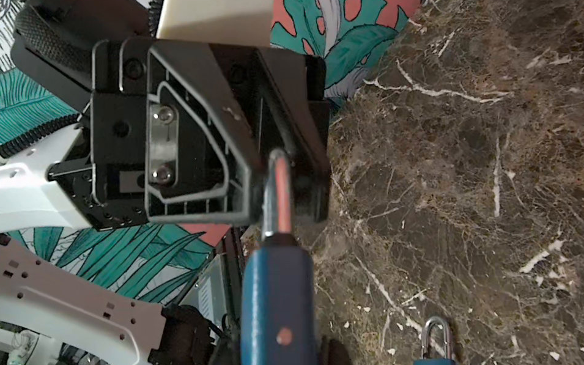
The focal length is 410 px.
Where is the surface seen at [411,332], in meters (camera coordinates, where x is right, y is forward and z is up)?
(0.112, 0.419, -0.131)

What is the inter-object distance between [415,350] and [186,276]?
57.2 cm

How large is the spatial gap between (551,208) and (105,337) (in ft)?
1.456

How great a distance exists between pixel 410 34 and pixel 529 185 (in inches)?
13.71

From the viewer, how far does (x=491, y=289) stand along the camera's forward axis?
0.375m

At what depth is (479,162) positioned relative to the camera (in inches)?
17.34

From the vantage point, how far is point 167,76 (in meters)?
0.138

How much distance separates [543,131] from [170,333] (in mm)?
443

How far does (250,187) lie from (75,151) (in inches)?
9.15

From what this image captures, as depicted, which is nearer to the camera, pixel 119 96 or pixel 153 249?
pixel 119 96

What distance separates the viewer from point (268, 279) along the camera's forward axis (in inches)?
3.21

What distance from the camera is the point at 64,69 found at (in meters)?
0.220

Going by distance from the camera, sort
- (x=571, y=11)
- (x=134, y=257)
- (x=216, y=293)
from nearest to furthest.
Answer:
(x=571, y=11)
(x=216, y=293)
(x=134, y=257)

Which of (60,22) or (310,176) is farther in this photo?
(60,22)

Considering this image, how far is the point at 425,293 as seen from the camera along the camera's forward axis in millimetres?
424

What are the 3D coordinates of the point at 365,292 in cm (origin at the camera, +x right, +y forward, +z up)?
(8.1, 48.5, -11.2)

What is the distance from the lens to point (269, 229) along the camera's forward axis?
9.1 cm

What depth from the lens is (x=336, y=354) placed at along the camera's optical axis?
0.084m

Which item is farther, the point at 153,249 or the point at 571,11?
the point at 153,249

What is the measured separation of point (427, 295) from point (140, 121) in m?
0.345

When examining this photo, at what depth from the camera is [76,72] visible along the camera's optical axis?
0.218 metres

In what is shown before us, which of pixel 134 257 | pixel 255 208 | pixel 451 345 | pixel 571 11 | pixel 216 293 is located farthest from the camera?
pixel 134 257

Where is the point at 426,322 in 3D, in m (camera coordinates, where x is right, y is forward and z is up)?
(0.122, 0.403, -0.117)
